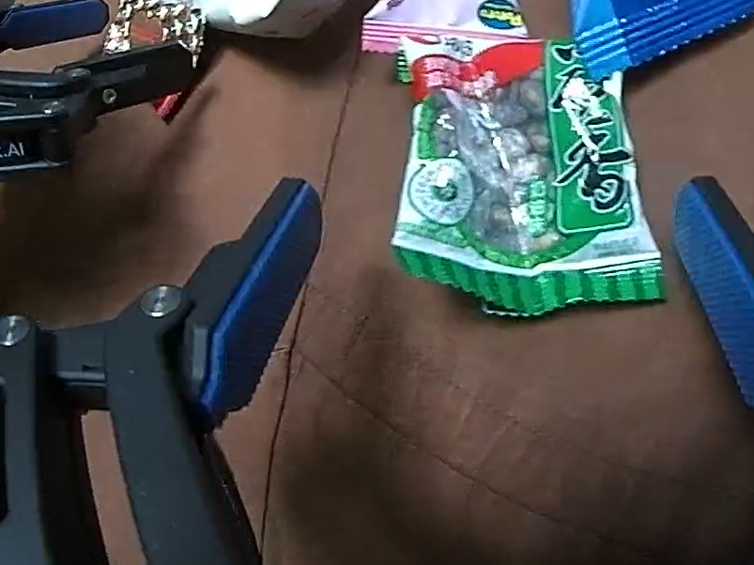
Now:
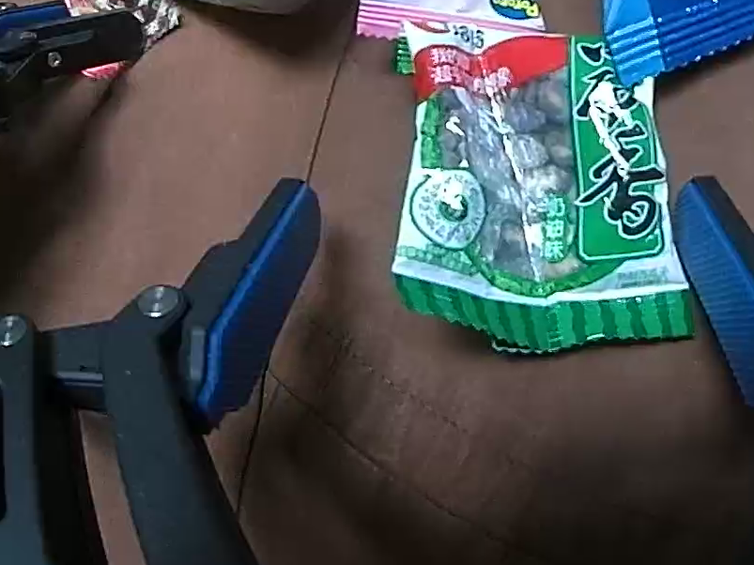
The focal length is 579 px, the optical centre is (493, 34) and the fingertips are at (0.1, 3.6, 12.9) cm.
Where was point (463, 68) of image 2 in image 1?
[454, 73]
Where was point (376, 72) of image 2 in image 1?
[380, 82]
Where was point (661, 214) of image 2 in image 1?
[630, 190]
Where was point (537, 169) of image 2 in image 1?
[521, 157]
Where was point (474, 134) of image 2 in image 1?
[464, 129]
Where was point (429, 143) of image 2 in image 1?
[424, 137]
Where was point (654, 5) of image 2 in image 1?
[617, 8]
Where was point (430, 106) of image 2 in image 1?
[425, 107]
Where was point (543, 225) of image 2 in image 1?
[527, 206]
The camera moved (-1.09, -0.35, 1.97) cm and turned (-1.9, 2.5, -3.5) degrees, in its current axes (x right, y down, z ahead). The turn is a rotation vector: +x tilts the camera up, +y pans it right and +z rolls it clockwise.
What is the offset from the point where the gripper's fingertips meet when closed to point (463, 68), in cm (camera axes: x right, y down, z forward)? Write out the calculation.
Same point in image 1: (454, 73)
Lens distortion: small
Corrected for the turn = (454, 73) rotated by (1.9, -2.5, 3.5) degrees = (427, 51)
Parallax in x = 427 - 463 = -36 px
Pixels from centre = 427 - 493 = -66 px
Depth = (focal length * move right - pixels from centre * move ahead) / parallax = (579 * (-1.09) - (-66) * 1.97) / (-36) = (-631.11 - (-130.02)) / (-36) = -501.09 / (-36) = 13.9 cm
Right of the camera = (x - centre x) * depth / focal length = (463 - 493) * 13.9 / 579 = -0.7 cm
Down from the camera = (y - centre y) * depth / focal length = (68 - 34) * 13.9 / 579 = 0.8 cm
From the fingertips = (right, down, depth) - fingertips = (-0.7, 0.8, 13.9) - (0.1, 3.6, 12.9) = (-0.8, -2.8, 1.0) cm
Between the fingers? no
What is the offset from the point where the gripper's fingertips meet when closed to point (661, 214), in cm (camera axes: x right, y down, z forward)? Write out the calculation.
Same point in image 1: (630, 190)
Lens distortion: noticeable, but triangulation still works here
Corrected for the turn = (630, 190) rotated by (1.9, -2.5, 3.5) degrees = (594, 175)
Parallax in x = 594 - 661 = -67 px
Pixels from centre = 594 - 493 = 101 px
Depth = (focal length * move right - pixels from centre * move ahead) / parallax = (579 * (-1.09) - 101 * 1.97) / (-67) = (-631.11 - 198.97) / (-67) = -830.08 / (-67) = 12.4 cm
Right of the camera: about 3.8 cm
Down from the camera: about 4.1 cm
From the fingertips = (right, down, depth) - fingertips = (3.8, 4.1, 12.4) - (0.1, 3.6, 12.9) = (3.7, 0.5, -0.5) cm
Between the fingers? maybe
